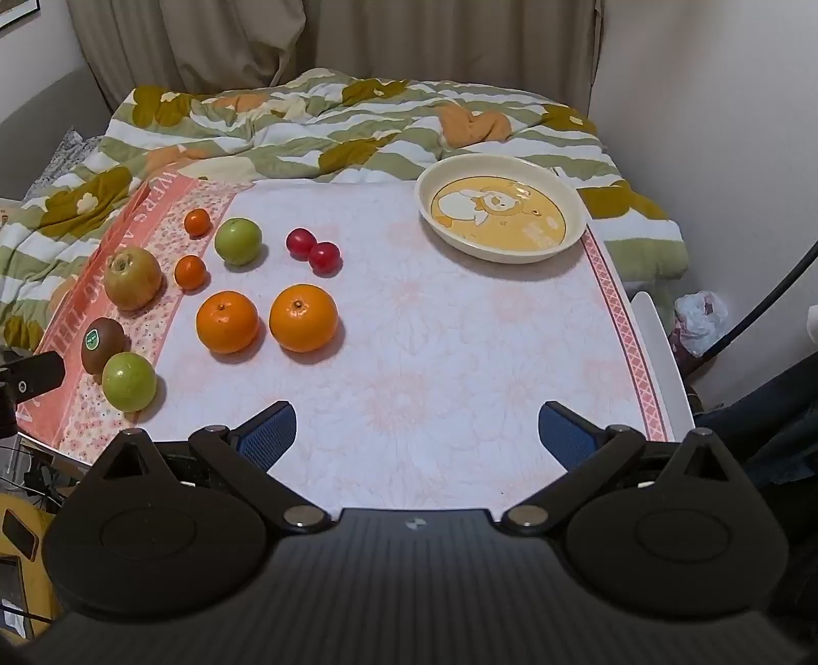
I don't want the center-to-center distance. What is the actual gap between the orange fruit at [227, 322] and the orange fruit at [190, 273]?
About 7.4 centimetres
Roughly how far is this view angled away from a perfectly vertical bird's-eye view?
About 35 degrees
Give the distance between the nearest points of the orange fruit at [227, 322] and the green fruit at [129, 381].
About 5.3 centimetres
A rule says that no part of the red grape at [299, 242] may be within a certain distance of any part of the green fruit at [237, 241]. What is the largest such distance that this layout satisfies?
About 3.0 centimetres
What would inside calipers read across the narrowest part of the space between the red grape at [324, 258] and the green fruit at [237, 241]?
About 6.1 centimetres
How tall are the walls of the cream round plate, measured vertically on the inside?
About 2.9 centimetres
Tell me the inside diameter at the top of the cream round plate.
About 19.1 centimetres
